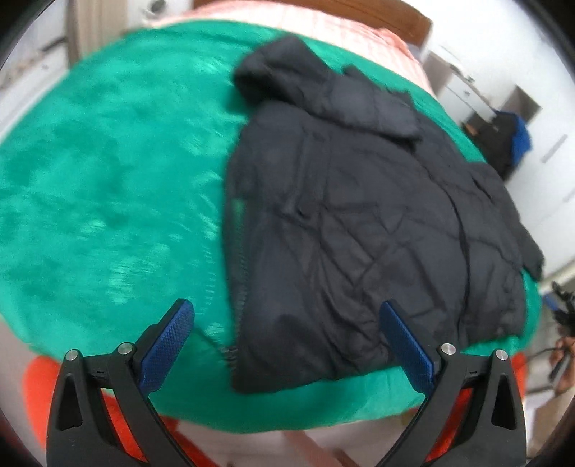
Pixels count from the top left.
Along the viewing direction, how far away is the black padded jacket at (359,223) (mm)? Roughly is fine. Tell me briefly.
Approximately 185mm.
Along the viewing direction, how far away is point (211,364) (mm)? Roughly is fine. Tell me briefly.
Approximately 139mm.
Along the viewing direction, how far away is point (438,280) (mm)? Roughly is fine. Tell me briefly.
Approximately 182mm.
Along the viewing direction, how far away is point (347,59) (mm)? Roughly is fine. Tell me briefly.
Approximately 647mm.
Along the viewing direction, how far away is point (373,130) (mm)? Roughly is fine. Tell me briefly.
Approximately 288mm.
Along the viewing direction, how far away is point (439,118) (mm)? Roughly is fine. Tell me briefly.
Approximately 621mm.
